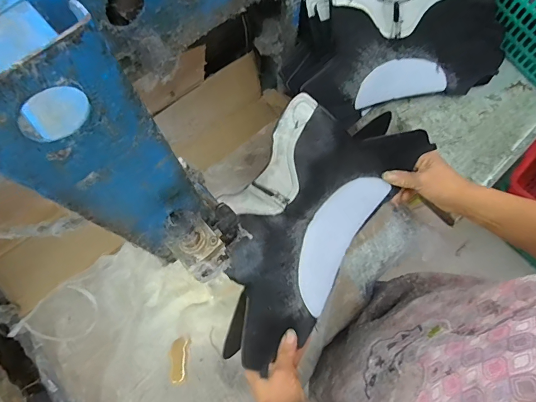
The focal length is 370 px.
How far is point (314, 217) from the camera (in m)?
0.427
